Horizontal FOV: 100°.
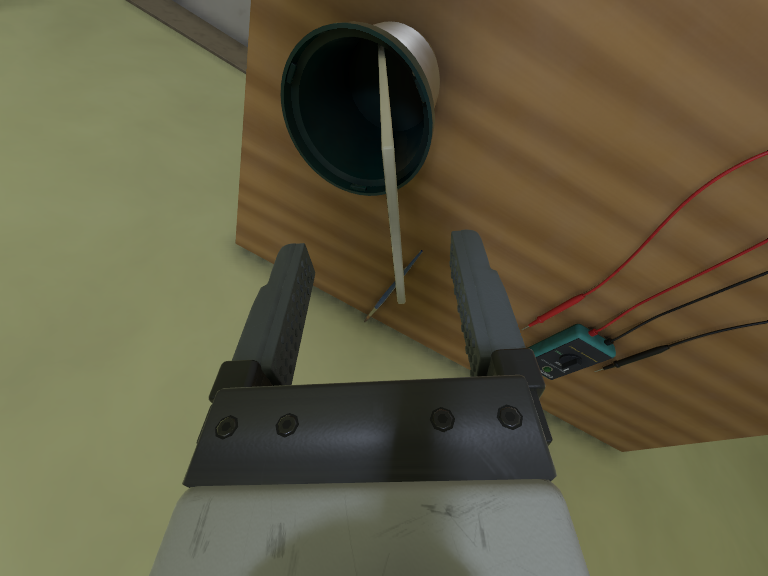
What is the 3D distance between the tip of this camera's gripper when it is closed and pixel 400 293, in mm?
33

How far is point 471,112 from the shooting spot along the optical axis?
30.6 cm

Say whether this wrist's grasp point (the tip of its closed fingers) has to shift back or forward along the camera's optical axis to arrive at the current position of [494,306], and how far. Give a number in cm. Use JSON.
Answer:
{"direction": "back", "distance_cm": 3.6}

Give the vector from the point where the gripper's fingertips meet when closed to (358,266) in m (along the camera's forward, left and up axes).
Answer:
(0.388, 0.039, 0.020)

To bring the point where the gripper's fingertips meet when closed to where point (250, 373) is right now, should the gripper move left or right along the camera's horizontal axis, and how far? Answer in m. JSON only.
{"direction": "left", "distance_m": 0.033}

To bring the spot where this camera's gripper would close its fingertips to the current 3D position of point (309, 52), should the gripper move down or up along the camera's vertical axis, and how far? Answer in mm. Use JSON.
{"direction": "up", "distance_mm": 141}

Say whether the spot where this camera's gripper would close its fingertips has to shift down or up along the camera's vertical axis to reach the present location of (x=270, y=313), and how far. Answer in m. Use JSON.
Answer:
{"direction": "down", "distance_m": 0.022}

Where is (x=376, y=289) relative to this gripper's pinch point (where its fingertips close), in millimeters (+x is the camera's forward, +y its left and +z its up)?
(416, 11, -17)

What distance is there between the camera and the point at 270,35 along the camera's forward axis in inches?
12.26

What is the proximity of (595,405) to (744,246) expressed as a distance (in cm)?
38.0

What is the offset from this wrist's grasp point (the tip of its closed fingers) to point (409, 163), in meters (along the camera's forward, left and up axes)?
(0.118, -0.022, 0.082)

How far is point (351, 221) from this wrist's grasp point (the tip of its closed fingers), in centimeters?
33.5

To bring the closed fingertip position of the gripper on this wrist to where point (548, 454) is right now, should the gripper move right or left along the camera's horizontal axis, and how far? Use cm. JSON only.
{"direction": "right", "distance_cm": 3.1}

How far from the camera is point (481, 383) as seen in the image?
0.222ft

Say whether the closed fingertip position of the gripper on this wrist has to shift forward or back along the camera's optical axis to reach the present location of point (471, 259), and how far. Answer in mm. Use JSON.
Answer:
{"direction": "back", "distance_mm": 21}

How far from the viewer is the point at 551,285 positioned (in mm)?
425

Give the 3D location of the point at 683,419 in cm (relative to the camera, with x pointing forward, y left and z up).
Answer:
(54.4, -50.7, -22.2)

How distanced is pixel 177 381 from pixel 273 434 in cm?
47.8

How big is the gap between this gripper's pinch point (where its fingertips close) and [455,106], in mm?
248

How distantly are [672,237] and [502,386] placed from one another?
0.39 m
